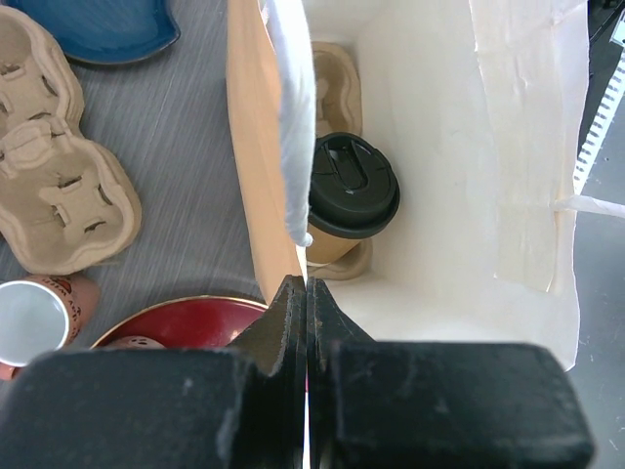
camera to the spot at [38, 176] distance pls
(Unit: m) No need to be exact. Answer in a sentence. Answer: It's roughly 0.33 m from the lens.
camera to the spot at [81, 322] distance pls
(Unit: m) No need to be exact. Answer in a sentence. Answer: It's roughly 0.32 m from the lens.
camera to the spot at [596, 167] distance pls
(Unit: m) No need to be exact. Answer in a sentence. Answer: It's roughly 0.44 m from the lens.
camera to the spot at [22, 98] distance pls
(Unit: m) No need to be exact. Answer in a sentence. Answer: It's roughly 0.34 m from the lens.
camera to the spot at [99, 63] distance pls
(Unit: m) No need to be exact. Answer in a sentence. Answer: It's roughly 0.34 m from the lens.
camera to the spot at [60, 176] distance pls
(Unit: m) No need to be exact. Answer in a sentence. Answer: It's roughly 0.34 m from the lens.
Find the distance between the spot at [596, 167] and the spot at [81, 322]. (Unit: m) No need to be exact. Tell me briefly. Answer: Approximately 0.56 m.
